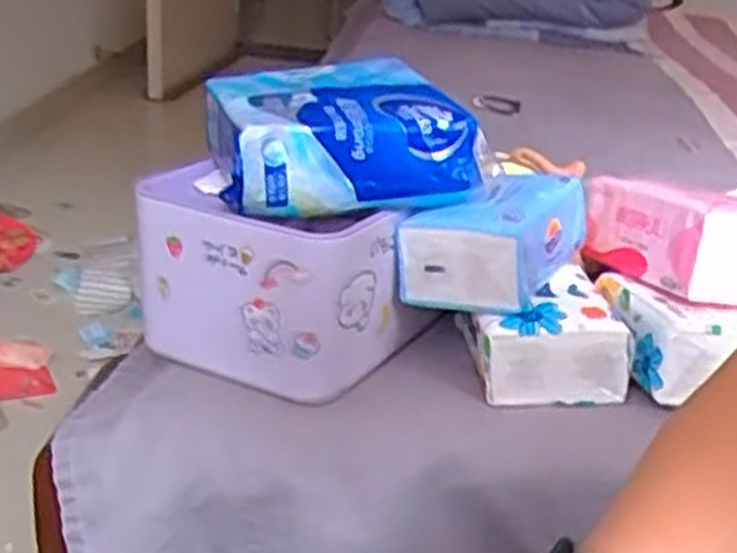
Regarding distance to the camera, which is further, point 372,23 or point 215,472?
point 372,23

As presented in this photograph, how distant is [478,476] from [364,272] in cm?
14.7

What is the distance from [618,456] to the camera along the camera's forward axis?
62.0cm

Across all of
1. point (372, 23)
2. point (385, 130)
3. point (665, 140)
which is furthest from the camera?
point (372, 23)

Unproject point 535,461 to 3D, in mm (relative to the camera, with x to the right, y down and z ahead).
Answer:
(106, 117, 609)

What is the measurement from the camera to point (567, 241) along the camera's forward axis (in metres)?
0.674

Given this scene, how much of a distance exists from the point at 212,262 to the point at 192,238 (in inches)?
0.77

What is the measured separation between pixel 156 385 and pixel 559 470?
0.889 feet

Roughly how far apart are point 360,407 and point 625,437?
17.3cm

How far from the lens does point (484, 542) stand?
61.0cm

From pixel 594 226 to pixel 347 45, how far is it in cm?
112.2

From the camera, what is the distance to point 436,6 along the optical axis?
69.76 inches

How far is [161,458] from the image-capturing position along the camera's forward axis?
62.1cm

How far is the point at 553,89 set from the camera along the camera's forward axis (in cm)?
159.3

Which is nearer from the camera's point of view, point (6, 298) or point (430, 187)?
point (430, 187)

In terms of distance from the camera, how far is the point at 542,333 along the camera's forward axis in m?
0.610

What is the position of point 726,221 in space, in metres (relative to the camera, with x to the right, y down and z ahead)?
(0.237, -0.037, 0.634)

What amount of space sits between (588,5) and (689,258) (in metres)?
1.211

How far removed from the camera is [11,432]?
1450 mm

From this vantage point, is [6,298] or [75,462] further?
[6,298]

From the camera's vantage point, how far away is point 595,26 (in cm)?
174.7

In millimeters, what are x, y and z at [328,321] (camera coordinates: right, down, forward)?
(-25, 28, 605)

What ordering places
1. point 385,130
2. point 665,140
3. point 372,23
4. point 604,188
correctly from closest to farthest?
point 385,130 → point 604,188 → point 665,140 → point 372,23
